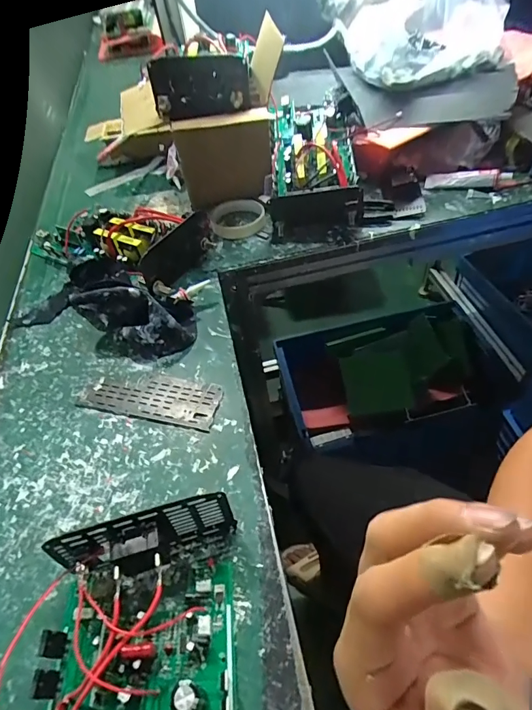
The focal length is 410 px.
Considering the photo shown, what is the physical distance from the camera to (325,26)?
2.820 feet

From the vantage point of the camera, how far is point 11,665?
29.7cm

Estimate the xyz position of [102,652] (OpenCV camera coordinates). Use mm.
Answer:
(-107, 195, 271)

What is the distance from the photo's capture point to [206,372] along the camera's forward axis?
0.461m

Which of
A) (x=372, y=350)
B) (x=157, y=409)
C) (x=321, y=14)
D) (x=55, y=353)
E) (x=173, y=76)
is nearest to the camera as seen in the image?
(x=157, y=409)

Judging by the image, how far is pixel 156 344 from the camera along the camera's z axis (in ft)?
1.563

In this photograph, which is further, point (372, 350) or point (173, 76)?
point (372, 350)

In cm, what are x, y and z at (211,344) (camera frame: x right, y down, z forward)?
(-6.5, -1.3, 49.0)

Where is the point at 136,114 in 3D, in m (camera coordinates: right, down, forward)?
(-0.206, -0.384, 0.657)

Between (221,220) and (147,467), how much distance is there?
1.397 feet

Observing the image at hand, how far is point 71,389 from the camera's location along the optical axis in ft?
1.519

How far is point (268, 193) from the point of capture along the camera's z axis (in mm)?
664

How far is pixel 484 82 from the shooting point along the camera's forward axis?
26.36 inches

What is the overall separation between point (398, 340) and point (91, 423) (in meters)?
0.840

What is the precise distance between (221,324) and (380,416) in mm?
650

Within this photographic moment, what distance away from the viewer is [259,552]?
33.7 centimetres

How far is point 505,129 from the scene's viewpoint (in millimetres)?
624

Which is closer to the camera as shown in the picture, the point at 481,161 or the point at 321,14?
the point at 481,161

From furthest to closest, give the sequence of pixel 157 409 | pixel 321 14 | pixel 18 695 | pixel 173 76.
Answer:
pixel 321 14
pixel 173 76
pixel 157 409
pixel 18 695

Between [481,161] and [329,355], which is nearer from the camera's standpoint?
[481,161]

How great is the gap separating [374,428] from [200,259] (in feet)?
2.124

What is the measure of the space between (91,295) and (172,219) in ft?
0.597

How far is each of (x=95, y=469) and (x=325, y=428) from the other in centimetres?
72.8
